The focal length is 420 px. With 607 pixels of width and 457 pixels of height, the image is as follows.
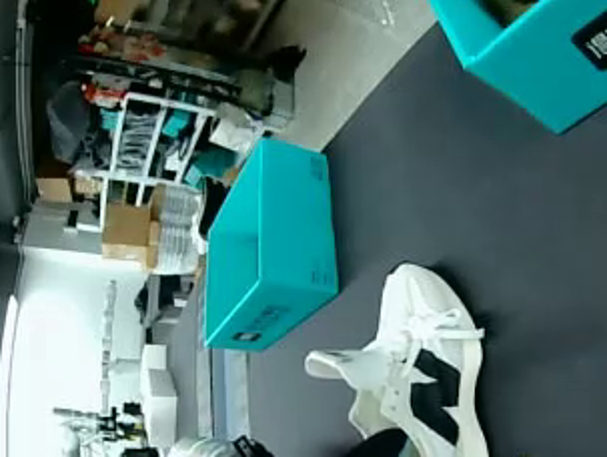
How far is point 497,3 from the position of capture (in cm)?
46.4

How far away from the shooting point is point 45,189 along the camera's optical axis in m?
4.378

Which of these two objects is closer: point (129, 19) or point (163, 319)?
point (163, 319)

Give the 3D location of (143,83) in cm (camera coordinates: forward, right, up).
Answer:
(307.6, -128.9, 119.9)

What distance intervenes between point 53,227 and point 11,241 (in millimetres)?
602

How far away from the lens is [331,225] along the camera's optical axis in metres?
0.749

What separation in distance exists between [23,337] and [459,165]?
5145 mm

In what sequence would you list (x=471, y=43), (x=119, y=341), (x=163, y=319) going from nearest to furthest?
(x=471, y=43) → (x=163, y=319) → (x=119, y=341)

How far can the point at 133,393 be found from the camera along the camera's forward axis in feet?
12.755

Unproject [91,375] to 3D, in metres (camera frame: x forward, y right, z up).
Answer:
(4.116, -2.454, -1.511)

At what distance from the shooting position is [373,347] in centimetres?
42.4

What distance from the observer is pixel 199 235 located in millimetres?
1832

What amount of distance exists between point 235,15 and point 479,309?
17.557ft

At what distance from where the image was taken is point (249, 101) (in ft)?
10.923

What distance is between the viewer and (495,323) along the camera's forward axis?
1.273ft

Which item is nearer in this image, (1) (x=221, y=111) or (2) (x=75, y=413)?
(2) (x=75, y=413)

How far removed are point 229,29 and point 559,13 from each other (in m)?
5.407

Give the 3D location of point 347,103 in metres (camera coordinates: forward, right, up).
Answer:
(2.604, 0.259, 0.807)

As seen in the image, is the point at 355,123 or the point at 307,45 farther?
the point at 307,45

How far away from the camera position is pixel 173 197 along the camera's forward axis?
123.08 inches

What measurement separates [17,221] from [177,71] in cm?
308.1

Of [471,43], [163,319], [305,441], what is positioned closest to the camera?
[471,43]

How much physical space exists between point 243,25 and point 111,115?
239.3cm
